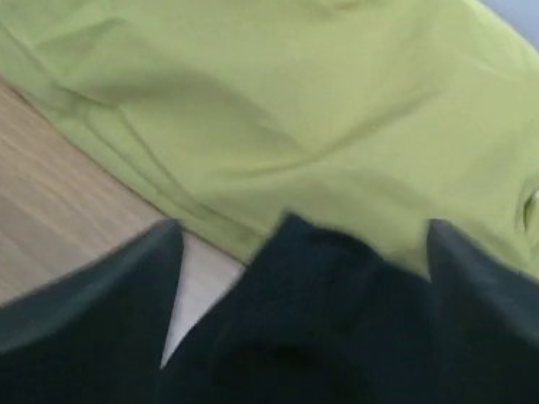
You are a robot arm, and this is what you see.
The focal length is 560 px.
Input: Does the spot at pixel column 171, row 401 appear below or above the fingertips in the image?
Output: Below.
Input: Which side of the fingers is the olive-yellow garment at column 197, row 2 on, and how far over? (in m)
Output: left: 0.064
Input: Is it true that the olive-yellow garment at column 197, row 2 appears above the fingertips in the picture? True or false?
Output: True.
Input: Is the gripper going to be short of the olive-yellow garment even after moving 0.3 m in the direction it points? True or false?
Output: False.
